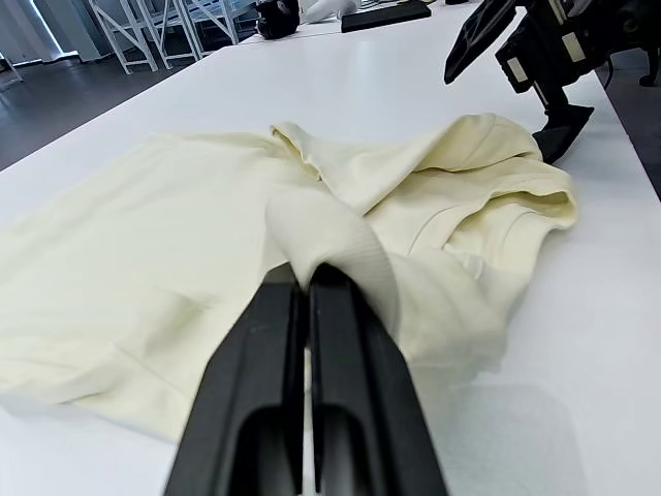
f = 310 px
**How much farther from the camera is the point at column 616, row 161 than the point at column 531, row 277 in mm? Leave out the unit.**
72

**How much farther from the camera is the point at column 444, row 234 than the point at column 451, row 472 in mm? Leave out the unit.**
71

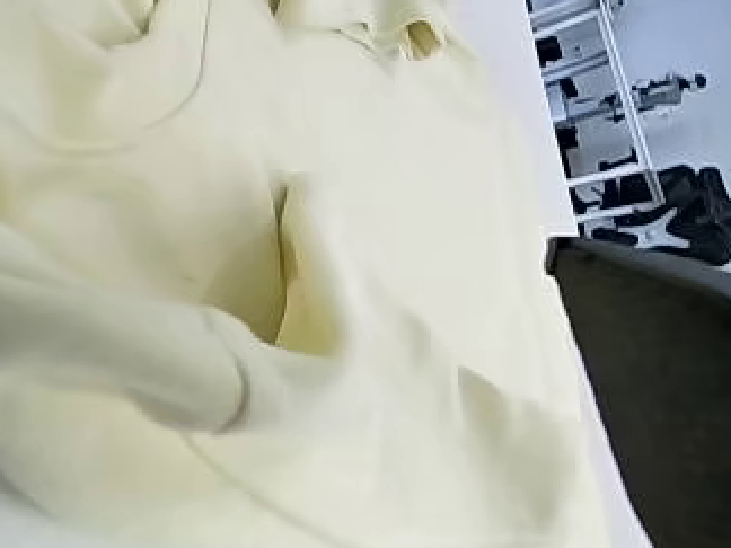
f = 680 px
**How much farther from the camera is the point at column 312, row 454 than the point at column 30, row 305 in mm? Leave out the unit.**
63

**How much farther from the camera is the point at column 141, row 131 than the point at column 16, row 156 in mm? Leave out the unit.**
33

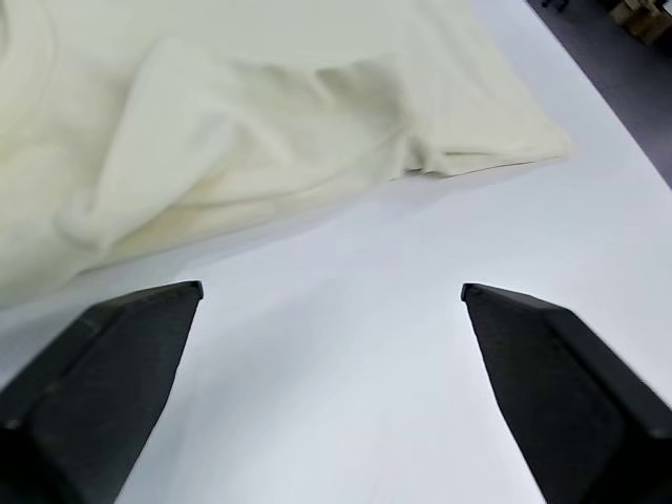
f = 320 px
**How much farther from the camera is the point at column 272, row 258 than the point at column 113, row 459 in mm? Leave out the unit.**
100

